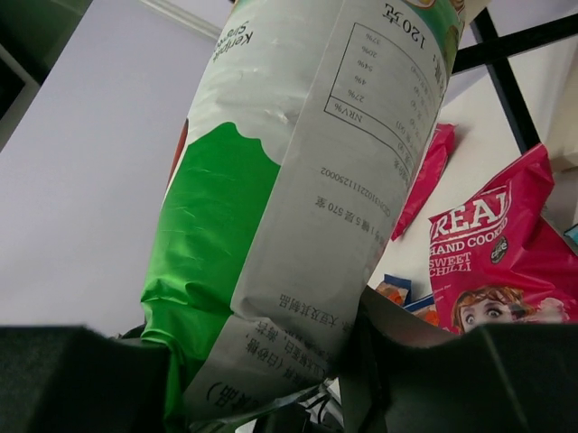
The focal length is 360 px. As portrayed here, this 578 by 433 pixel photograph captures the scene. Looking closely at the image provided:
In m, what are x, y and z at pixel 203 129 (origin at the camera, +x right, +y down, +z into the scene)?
(-0.023, -0.024, 0.092)

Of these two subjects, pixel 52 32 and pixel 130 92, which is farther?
pixel 52 32

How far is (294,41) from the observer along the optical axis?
94mm

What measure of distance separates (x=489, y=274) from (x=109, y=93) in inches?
36.74

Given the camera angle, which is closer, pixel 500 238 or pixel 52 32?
pixel 500 238

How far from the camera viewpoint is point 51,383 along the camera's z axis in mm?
31

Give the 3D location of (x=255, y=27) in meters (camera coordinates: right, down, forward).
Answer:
(-0.011, -0.055, 0.100)

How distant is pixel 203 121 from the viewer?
0.09 m

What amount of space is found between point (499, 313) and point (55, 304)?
892 mm

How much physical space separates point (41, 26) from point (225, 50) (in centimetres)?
297.8

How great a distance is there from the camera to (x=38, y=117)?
0.85 m

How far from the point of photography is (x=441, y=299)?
425mm

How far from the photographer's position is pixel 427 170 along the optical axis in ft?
2.37

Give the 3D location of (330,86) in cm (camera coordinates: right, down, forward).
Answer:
(1.0, -3.4, 9.0)

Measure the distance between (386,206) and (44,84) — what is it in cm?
105.7

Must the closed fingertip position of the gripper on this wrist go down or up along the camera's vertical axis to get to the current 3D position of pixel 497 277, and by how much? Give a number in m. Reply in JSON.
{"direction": "down", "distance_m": 0.041}

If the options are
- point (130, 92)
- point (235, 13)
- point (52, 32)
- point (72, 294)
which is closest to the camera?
point (235, 13)

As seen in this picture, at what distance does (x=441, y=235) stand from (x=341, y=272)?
42.5 centimetres

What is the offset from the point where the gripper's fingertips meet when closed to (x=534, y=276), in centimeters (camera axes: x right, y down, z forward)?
(23.3, 3.4, 18.5)

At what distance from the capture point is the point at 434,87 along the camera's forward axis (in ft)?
0.35

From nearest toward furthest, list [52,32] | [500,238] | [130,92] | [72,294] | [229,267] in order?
[229,267], [500,238], [72,294], [130,92], [52,32]

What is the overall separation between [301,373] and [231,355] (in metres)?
0.02

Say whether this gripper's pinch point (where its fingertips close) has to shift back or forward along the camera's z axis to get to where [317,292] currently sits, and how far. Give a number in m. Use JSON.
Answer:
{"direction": "back", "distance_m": 0.065}

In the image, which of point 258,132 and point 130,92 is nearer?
point 258,132

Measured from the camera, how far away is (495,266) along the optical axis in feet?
1.24

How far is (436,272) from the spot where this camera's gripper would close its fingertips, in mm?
363

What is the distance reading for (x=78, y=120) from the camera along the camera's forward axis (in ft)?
2.86
